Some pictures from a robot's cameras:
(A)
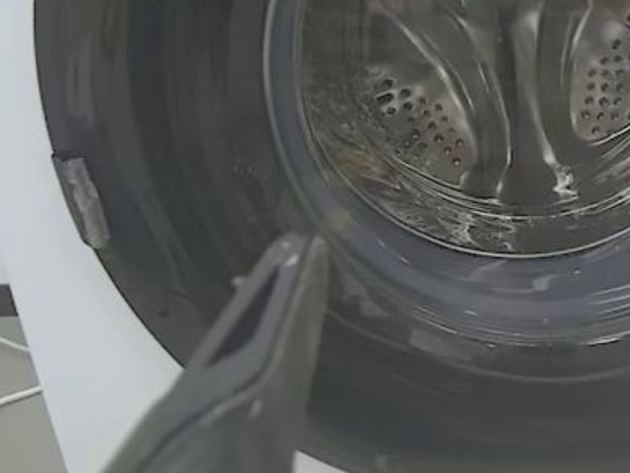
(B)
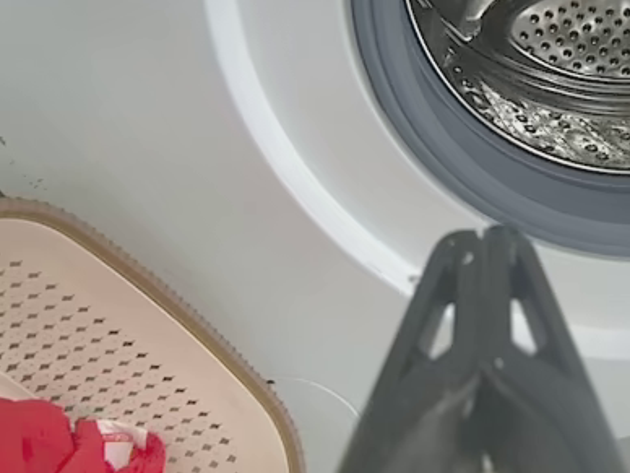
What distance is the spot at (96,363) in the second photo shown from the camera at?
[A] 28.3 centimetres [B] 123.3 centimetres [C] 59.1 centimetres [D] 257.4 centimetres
C
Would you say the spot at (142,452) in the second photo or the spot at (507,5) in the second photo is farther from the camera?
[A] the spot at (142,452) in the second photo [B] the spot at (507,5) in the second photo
B
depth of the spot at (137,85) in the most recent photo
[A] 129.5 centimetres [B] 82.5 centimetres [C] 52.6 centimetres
C
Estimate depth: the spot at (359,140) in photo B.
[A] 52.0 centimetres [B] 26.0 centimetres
A
